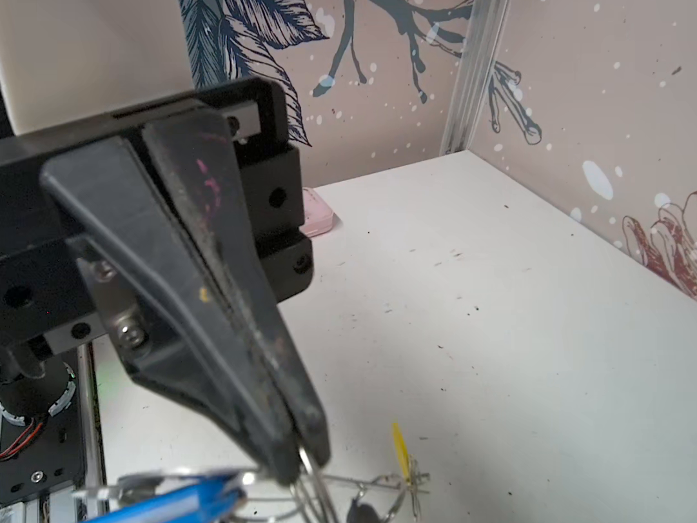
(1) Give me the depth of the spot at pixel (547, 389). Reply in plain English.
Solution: Roughly 488 millimetres.
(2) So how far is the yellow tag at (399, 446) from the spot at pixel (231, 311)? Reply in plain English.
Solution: Estimated: 374 millimetres.
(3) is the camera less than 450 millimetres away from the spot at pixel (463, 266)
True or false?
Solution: False.
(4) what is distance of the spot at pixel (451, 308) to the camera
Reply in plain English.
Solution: Approximately 561 millimetres.
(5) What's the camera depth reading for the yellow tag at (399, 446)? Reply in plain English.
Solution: Approximately 413 millimetres.
